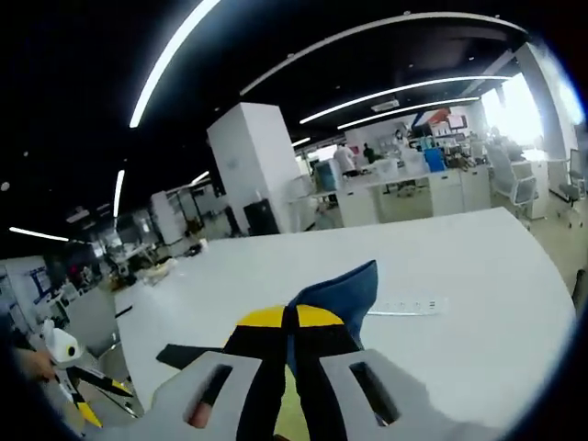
- Quick sanity check: pixel (213, 174) more than 7 metres out from the camera? Answer yes or no.
= no
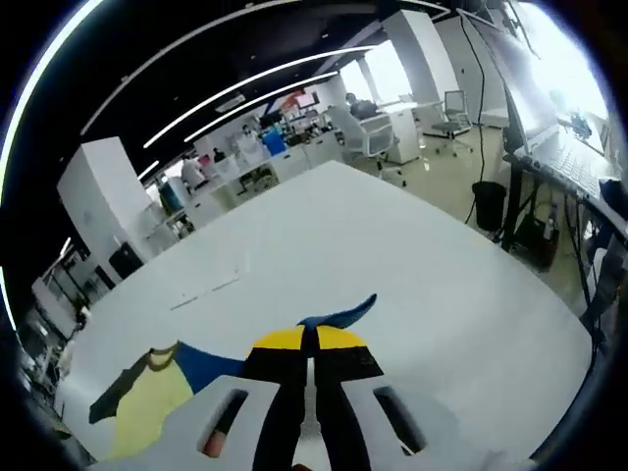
- Quick sanity check: pixel (220, 146) more than 3.9 metres out from the camera? Answer yes or no.
= yes
